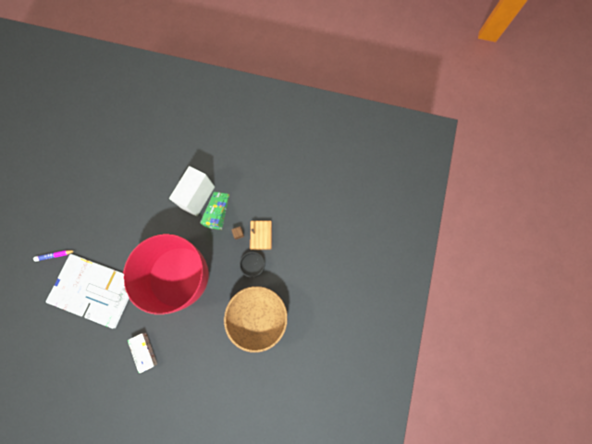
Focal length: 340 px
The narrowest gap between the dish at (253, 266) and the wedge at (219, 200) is 9.1 cm.
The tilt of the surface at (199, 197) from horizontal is 90°.
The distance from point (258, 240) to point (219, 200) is 14.5 cm.
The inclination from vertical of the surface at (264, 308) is 89°.
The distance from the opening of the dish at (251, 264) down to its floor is 1.5 cm.
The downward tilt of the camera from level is 77°.
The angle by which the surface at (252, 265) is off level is 0°.
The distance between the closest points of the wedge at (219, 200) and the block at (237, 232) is 2.9 cm.
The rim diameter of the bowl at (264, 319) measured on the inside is 13.3 cm.
